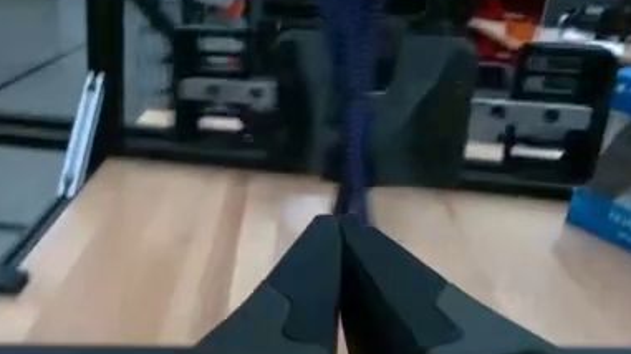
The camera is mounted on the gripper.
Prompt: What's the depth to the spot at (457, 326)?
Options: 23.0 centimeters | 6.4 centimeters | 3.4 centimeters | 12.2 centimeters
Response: 6.4 centimeters

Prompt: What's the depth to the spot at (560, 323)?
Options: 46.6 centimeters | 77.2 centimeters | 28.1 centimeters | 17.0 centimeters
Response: 46.6 centimeters

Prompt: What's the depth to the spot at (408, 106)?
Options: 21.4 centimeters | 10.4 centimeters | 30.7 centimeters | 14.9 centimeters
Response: 21.4 centimeters

